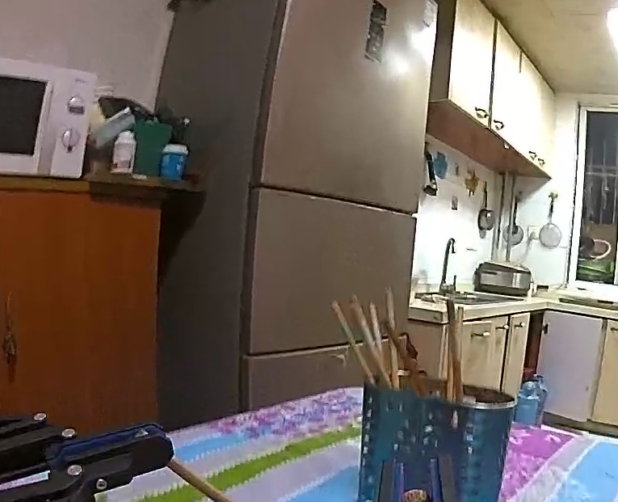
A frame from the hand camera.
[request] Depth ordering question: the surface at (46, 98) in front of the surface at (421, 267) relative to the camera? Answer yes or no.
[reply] Yes
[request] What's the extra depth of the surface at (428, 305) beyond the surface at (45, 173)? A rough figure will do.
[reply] Around 37 inches
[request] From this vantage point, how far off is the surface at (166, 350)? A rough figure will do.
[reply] Around 50 inches
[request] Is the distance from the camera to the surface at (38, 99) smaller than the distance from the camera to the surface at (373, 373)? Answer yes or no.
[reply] No
